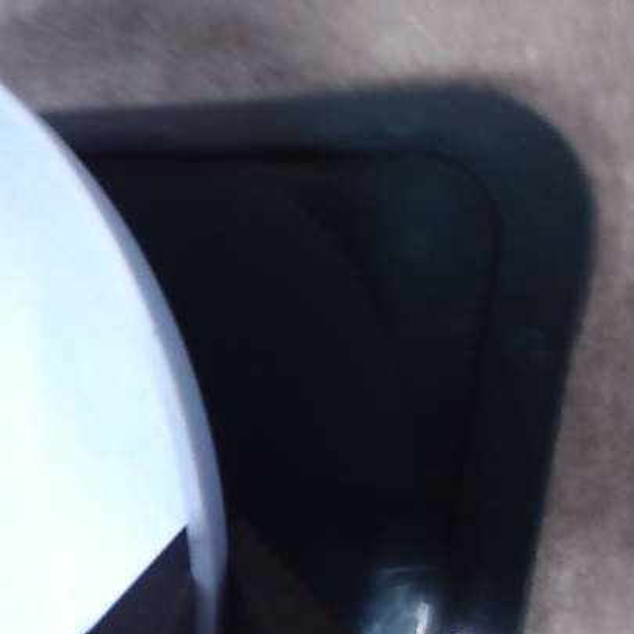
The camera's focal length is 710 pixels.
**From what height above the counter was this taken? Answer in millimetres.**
Approximately 126 millimeters.

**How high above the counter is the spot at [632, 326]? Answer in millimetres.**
Approximately 0 millimeters.

